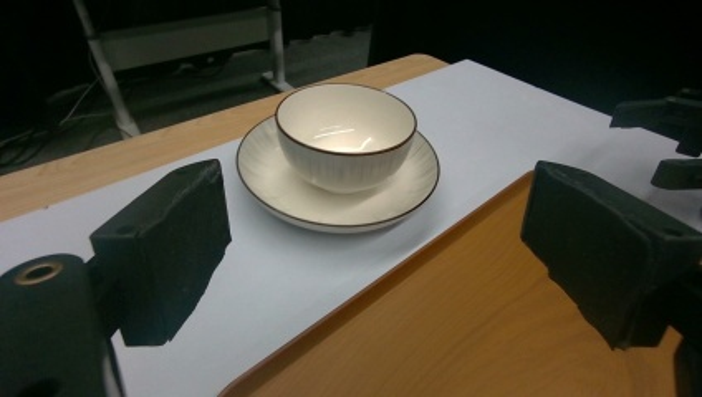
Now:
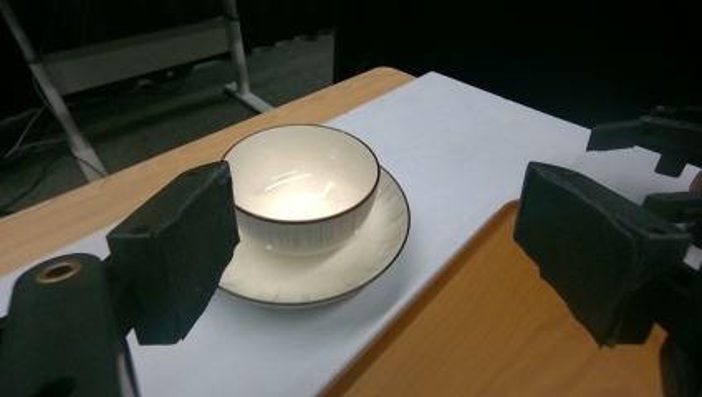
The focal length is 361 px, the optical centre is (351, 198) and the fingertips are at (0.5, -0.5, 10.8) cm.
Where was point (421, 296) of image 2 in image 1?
[444, 237]
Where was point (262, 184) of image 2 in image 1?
[309, 134]
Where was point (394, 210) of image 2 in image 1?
[425, 167]
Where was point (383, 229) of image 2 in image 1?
[413, 182]
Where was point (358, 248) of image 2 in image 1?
[389, 196]
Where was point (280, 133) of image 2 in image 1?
[329, 89]
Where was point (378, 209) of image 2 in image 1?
[410, 165]
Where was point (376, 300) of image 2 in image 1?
[404, 238]
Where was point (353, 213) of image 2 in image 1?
[389, 155]
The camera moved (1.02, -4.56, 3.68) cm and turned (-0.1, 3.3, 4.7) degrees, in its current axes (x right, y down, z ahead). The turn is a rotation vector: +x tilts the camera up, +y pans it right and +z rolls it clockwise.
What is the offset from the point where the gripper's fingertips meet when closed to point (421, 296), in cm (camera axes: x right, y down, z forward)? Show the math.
In image 1: (444, 237)
Lens distortion: small
Without the rotation = (444, 237) rotated by (0.1, -3.3, -4.7) degrees = (425, 229)
Shift in y = 229 - 296 = -67 px
Pixels from centre = 229 - 198 = 31 px
Depth = (focal length · move down - pixels from centre · move ahead) / shift = (361 · (-4.56) - 31 · 3.68) / (-67) = (-1646.16 - 114.08) / (-67) = -1760.24 / (-67) = 26.3 cm
Right of the camera = (x - centre x) · depth / focal length = (421 - 351) · 26.3 / 361 = 5.1 cm
Down from the camera = (y - centre y) · depth / focal length = (296 - 198) · 26.3 / 361 = 7.1 cm
Offset = (right, down, depth) - fingertips = (5.1, 7.1, 26.3) - (0.5, -0.5, 10.8) = (4.6, 7.6, 15.5) cm
Between the fingers? no
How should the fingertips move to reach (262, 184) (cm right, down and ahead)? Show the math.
In image 1: (309, 134)
Lens distortion: small
Without the rotation = (309, 134) rotated by (0.1, -3.3, -4.7) degrees = (283, 137)
Shift in y = 137 - 184 = -47 px
Pixels from centre = 137 - 198 = -61 px
Depth = (focal length · move down - pixels from centre · move ahead) / shift = (361 · (-4.56) - (-61) · 3.68) / (-47) = (-1646.16 - (-224.48)) / (-47) = -1421.68 / (-47) = 30.2 cm
Right of the camera = (x - centre x) · depth / focal length = (262 - 351) · 30.2 / 361 = -7.4 cm
Down from the camera = (y - centre y) · depth / focal length = (184 - 198) · 30.2 / 361 = -1.2 cm
Offset = (right, down, depth) - fingertips = (-7.4, -1.2, 30.2) - (0.5, -0.5, 10.8) = (-7.9, -0.7, 19.4) cm
Between the fingers? no
